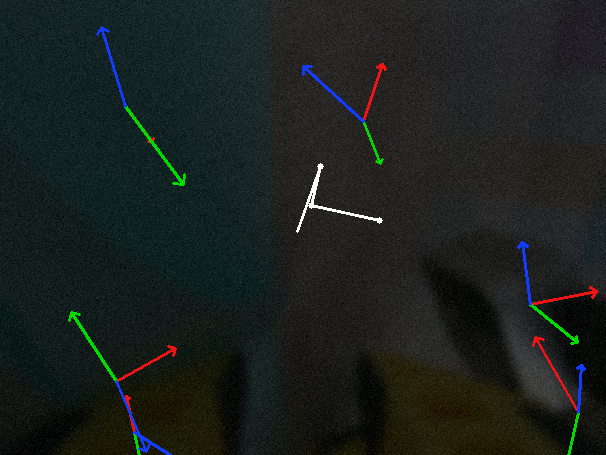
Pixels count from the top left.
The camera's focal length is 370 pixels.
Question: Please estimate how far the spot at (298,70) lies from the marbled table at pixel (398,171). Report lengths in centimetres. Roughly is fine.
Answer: 8

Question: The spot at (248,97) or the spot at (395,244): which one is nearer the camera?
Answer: spot at (248,97)

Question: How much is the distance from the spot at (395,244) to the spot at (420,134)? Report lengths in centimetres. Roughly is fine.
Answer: 5

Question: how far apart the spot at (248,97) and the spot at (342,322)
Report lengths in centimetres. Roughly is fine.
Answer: 10

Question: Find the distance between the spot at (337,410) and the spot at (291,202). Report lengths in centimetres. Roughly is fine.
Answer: 10

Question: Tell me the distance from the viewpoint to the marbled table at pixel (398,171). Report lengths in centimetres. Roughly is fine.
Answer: 16

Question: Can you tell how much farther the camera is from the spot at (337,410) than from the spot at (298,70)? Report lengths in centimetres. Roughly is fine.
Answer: 6

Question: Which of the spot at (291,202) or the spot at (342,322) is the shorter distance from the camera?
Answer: spot at (291,202)

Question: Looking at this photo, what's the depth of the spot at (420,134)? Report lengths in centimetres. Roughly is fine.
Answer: 17

